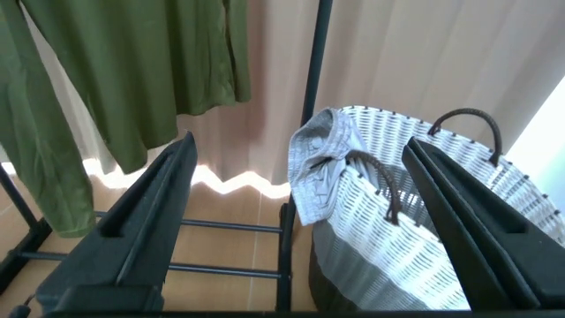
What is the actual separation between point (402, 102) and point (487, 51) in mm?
254

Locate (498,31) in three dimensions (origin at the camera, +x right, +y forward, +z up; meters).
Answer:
(0.572, 0.752, 0.342)

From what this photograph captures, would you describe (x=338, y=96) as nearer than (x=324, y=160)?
No

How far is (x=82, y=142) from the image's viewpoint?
0.916m

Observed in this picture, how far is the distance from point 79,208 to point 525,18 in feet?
3.670

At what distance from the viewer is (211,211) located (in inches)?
36.90

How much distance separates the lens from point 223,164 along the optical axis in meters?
1.013

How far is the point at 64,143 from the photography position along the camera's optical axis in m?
0.451

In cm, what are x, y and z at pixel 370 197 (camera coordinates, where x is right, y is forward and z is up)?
(14.2, 46.5, -6.0)

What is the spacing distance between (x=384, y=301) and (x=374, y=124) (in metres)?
0.404

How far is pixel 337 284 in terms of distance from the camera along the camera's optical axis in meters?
0.620

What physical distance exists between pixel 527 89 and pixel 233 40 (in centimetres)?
86.8

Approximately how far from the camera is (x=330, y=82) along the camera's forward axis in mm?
837

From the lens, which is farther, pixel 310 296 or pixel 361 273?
pixel 310 296

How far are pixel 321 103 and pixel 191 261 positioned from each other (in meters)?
0.598

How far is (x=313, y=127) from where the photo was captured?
487mm

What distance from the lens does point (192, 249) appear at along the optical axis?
83.0 cm

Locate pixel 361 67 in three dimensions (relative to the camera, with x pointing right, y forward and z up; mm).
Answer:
(223, 809, 262)

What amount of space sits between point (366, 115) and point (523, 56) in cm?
49.6

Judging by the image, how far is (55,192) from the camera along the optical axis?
1.574 ft
